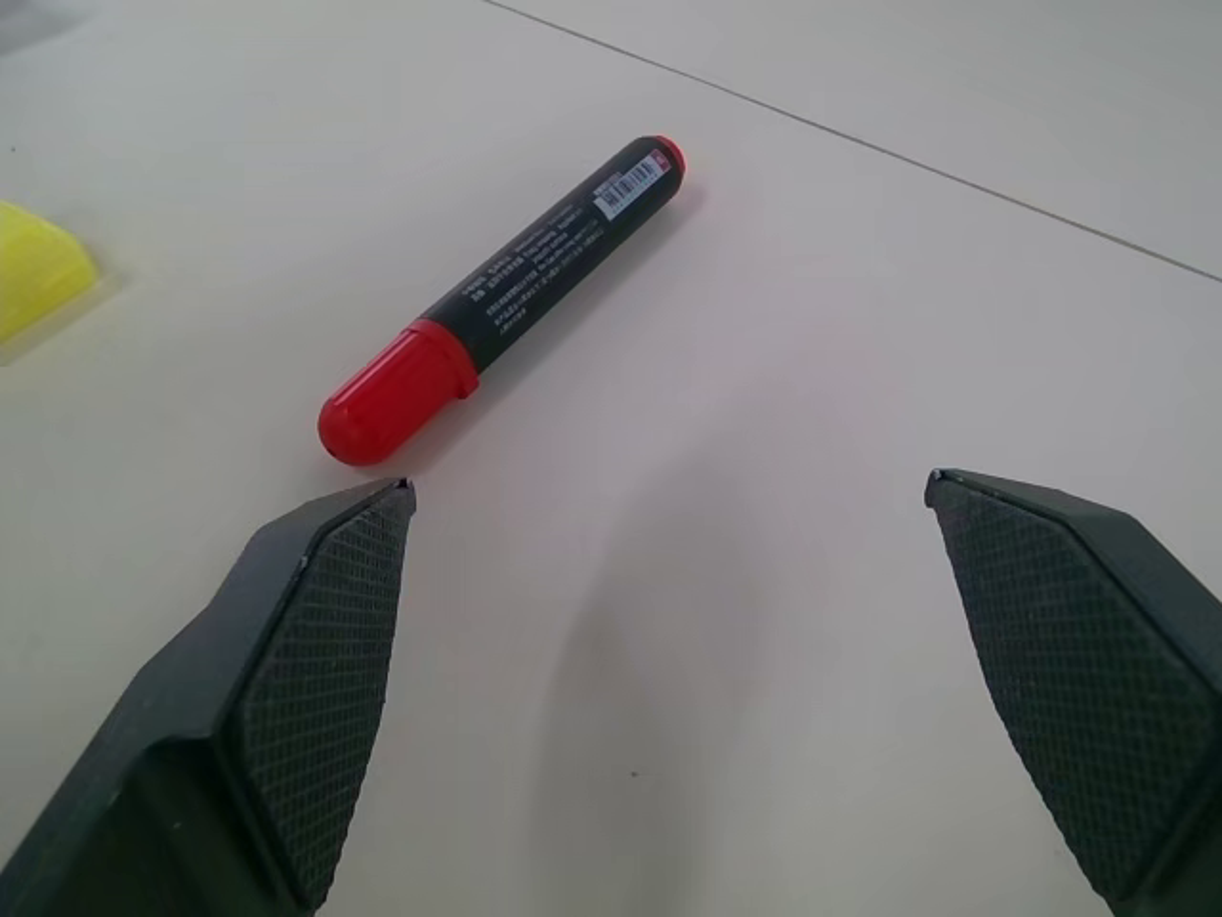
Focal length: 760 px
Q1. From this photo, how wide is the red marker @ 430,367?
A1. 1.7 cm

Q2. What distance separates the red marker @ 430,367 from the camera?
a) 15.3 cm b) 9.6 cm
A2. a

